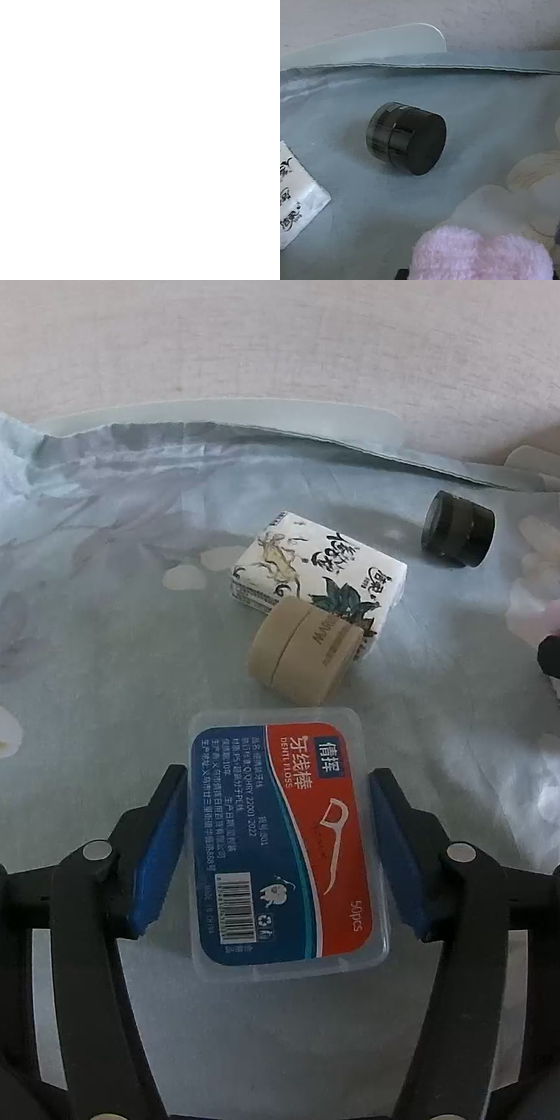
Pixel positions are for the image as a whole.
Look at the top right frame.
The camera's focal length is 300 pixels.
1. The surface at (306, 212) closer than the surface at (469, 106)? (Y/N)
Y.
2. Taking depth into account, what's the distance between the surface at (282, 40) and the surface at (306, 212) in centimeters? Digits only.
16.2
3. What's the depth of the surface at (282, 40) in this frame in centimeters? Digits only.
23.3
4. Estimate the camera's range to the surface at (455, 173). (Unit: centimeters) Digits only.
15.7
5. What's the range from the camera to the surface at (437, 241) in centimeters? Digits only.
9.4
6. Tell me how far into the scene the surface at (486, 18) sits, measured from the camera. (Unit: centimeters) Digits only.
19.6
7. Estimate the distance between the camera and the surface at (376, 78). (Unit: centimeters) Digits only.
24.1
